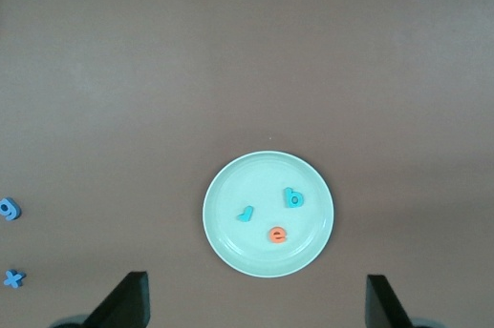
[request] the blue plate seen at (268,206) how wide
[centimeters] Answer in JSON.
[reply] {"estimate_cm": 19.7}
[request] How far from the camera would you say the blue plate seen at (268,206) is? [centimeters] Answer in JSON.
[reply] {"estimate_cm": 58.1}
